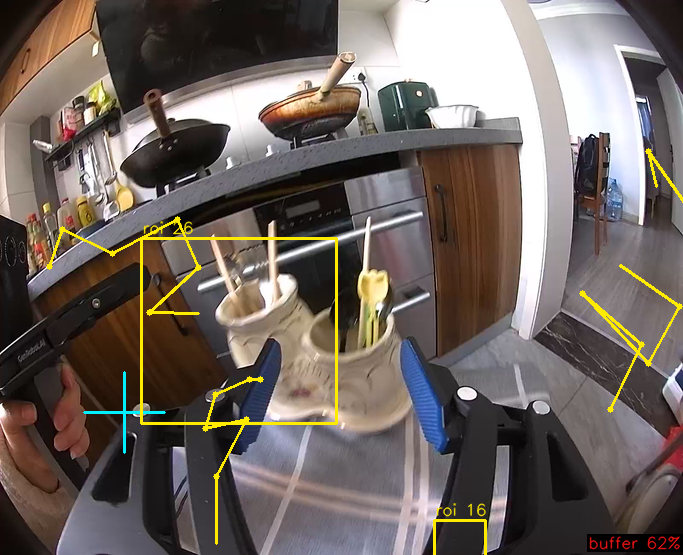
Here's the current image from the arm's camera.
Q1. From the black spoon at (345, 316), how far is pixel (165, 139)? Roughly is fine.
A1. roughly 0.60 m

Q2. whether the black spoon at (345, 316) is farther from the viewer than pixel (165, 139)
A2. No

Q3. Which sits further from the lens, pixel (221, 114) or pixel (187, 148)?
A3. That's pixel (221, 114).

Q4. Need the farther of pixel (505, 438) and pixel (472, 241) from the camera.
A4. Pixel (472, 241) is further away.

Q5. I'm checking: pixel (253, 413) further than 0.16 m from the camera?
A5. No

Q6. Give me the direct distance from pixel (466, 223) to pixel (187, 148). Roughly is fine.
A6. approx 0.77 m

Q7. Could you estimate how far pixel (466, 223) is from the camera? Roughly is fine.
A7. Close to 0.66 m.

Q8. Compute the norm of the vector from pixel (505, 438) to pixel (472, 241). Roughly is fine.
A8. Roughly 0.73 m in a straight line.

